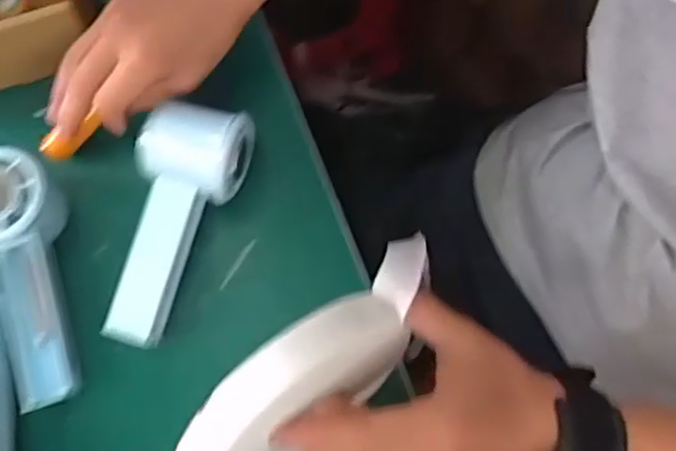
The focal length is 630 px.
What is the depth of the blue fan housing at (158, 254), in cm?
39.9
